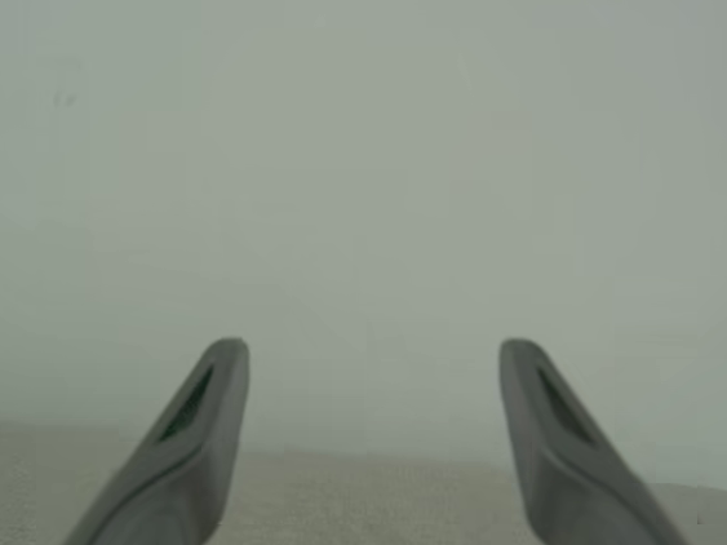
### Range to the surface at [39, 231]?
It's roughly 0.616 m from the lens.

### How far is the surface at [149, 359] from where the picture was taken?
0.635 m.

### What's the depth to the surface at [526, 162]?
0.562 m, roughly.

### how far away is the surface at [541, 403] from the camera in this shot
0.091 m, roughly.

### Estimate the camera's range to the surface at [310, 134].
Estimated at 0.572 m.

